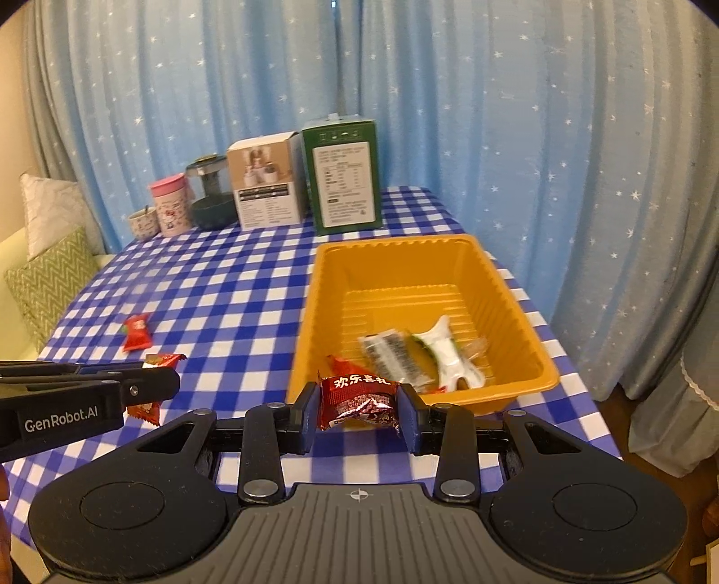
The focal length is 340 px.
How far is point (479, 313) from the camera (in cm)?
37.1
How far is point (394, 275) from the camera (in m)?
0.448
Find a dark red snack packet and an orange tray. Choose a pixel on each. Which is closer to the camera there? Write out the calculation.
Dark red snack packet: pixel (360, 402), depth: about 13.8 cm
Orange tray: pixel (405, 270), depth: about 44.5 cm
Comparison: 13.8 < 44.5
Closer: dark red snack packet
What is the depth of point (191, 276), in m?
0.535
